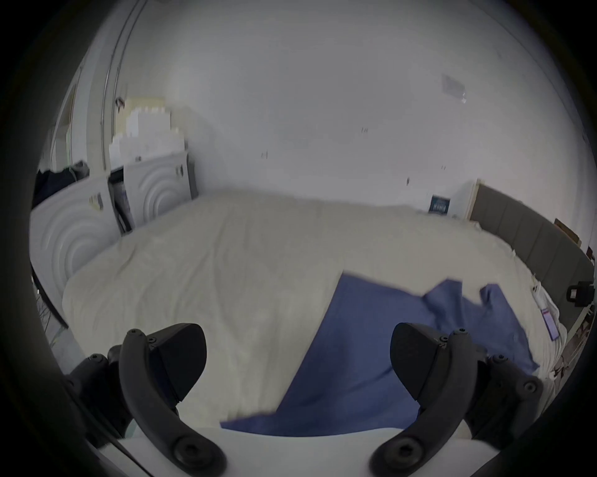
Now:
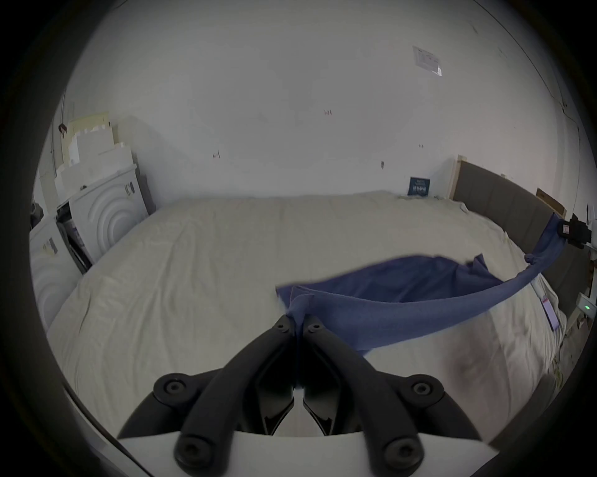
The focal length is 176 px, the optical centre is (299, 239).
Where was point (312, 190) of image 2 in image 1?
[344, 197]
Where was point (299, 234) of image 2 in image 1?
[334, 226]
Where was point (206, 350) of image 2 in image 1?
[255, 291]
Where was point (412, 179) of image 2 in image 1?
[434, 197]
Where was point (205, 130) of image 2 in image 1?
[256, 132]
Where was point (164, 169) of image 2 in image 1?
[212, 160]
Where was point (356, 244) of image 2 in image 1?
[379, 238]
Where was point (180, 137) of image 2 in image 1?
[232, 134]
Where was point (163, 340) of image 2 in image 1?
[214, 283]
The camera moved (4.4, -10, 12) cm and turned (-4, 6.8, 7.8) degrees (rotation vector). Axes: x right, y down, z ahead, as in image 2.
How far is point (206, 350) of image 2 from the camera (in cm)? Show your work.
Match in image 1: (255, 291)
Lens distortion: too large to triangulate
Estimated depth: about 25.8 cm
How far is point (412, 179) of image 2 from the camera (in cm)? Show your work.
Match in image 1: (434, 197)
Lens distortion: too large to triangulate
Estimated depth: about 95.5 cm
